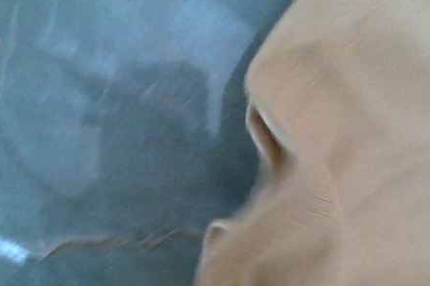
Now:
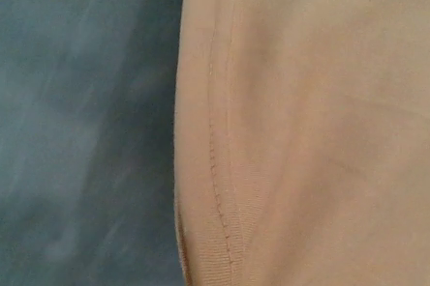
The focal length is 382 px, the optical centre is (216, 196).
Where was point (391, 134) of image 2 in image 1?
out of view
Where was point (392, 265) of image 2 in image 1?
out of view
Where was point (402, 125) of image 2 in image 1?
out of view
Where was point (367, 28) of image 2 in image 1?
out of view
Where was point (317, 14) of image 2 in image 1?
out of view
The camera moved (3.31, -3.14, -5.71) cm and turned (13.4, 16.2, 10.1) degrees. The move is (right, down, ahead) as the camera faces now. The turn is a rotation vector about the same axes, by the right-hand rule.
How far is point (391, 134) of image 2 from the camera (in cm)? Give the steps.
Match in image 1: out of view, so can't triangulate
Estimated depth: about 19.2 cm
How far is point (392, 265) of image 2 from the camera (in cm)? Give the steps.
Match in image 1: out of view, so can't triangulate
Estimated depth: about 19.6 cm
